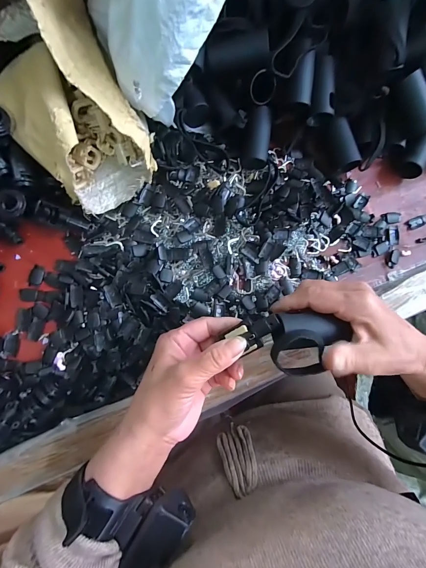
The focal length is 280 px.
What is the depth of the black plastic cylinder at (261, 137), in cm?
32.3
